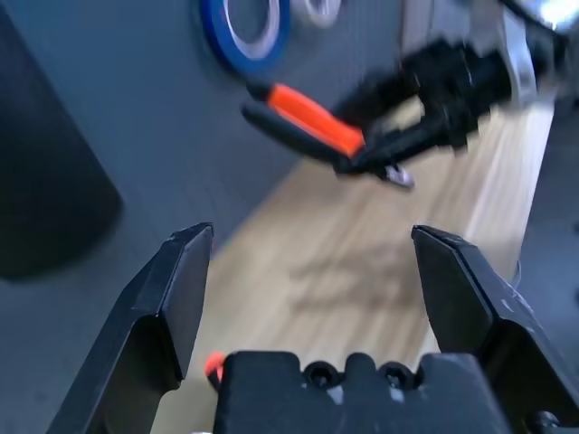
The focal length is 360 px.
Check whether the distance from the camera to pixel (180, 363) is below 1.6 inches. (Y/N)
N
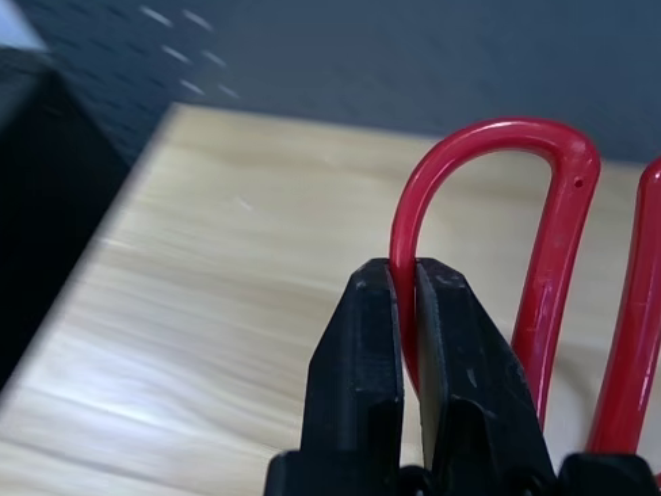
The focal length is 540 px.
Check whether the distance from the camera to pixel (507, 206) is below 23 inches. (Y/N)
Y
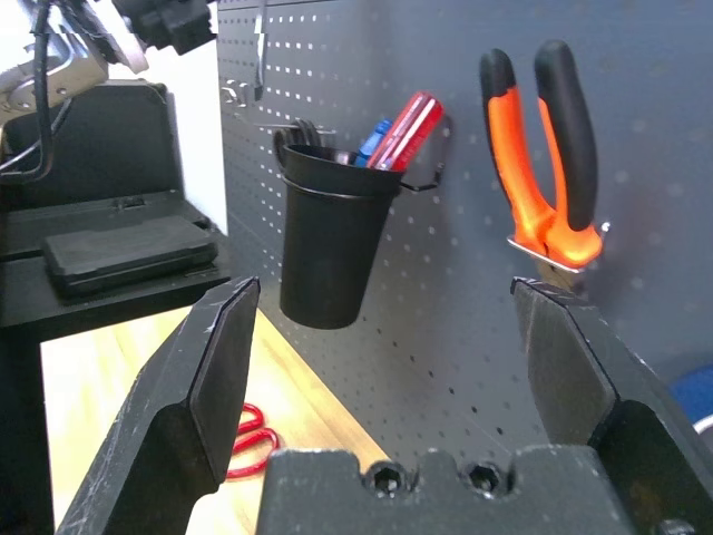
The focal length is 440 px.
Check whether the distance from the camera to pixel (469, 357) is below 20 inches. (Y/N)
Y
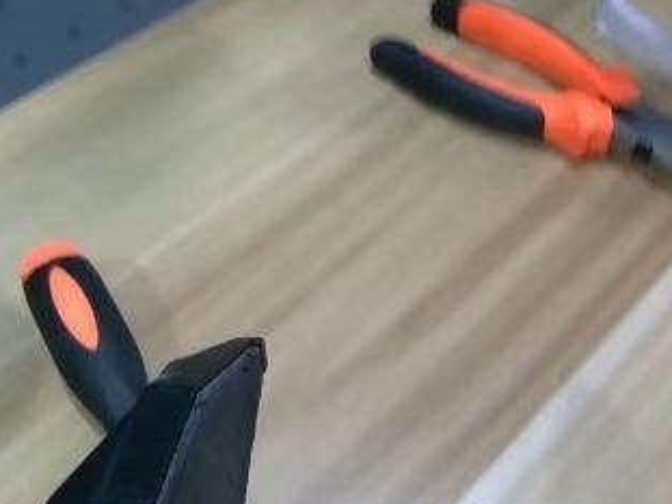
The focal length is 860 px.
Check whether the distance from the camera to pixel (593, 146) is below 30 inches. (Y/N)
Y
